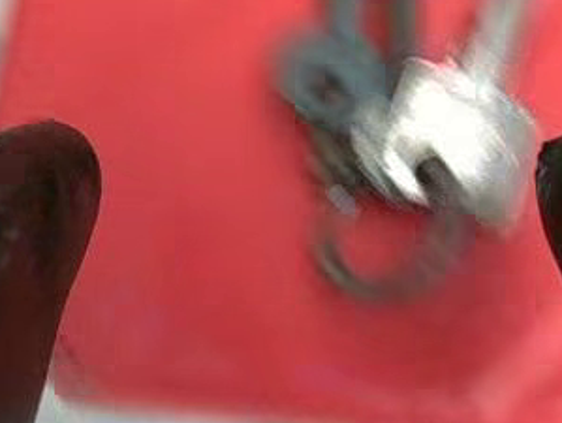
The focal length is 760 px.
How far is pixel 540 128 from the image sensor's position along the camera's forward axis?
0.415 ft

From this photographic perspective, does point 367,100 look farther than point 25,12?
No

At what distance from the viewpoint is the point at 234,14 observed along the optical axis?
14.7 centimetres

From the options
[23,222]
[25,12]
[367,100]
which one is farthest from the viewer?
[25,12]

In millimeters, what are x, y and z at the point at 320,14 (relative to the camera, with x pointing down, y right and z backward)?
(-38, 7, -142)

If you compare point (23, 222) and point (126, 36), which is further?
point (126, 36)

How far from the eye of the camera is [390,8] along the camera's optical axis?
136mm

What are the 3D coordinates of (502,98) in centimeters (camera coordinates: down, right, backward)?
(-1.9, 3.7, -12.6)

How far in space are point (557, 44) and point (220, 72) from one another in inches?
2.43

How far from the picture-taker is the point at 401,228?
0.418 ft

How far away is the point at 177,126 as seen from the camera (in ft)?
0.47

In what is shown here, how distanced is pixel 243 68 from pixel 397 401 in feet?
0.22

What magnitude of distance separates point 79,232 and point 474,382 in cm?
6.5

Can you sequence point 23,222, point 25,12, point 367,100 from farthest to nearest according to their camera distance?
1. point 25,12
2. point 367,100
3. point 23,222

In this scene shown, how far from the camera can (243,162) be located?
138 millimetres

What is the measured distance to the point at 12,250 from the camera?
0.235ft

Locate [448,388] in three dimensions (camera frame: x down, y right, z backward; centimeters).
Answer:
(2.7, 2.6, -12.0)

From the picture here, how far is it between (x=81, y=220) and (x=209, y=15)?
0.220 ft

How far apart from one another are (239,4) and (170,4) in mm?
15

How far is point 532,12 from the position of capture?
130 millimetres

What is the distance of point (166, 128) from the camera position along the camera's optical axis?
5.69 inches

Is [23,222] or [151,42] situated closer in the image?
[23,222]
